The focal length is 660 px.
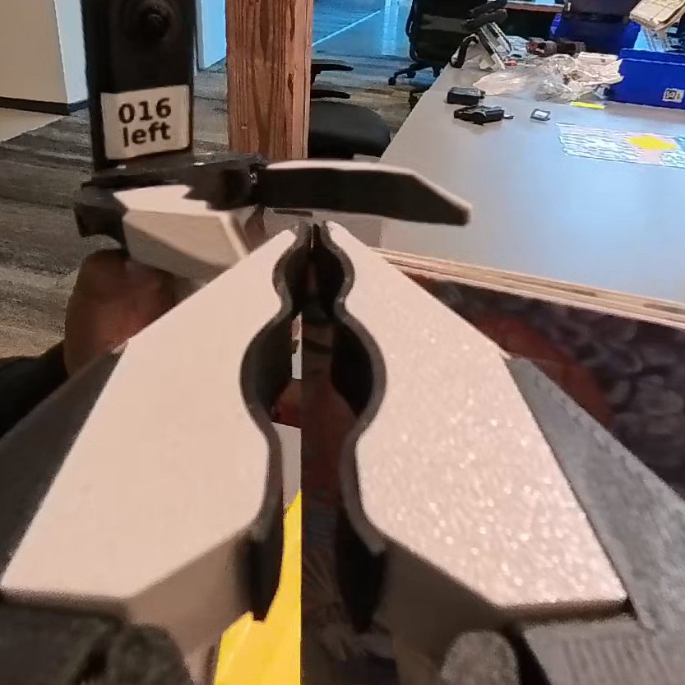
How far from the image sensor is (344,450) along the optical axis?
0.08 meters

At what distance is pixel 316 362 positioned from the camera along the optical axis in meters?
0.16

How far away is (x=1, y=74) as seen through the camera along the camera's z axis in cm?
376.4

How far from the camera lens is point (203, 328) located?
0.325 ft

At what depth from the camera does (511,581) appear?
0.07m

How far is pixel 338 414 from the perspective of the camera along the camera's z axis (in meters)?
0.17

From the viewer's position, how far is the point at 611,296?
153mm

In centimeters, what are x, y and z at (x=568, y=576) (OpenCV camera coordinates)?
(2.2, 2.3, 7.0)

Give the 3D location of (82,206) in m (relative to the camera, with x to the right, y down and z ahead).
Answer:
(-0.091, -0.048, 0.222)

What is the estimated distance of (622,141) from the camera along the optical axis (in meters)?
1.28

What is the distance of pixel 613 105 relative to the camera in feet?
5.07
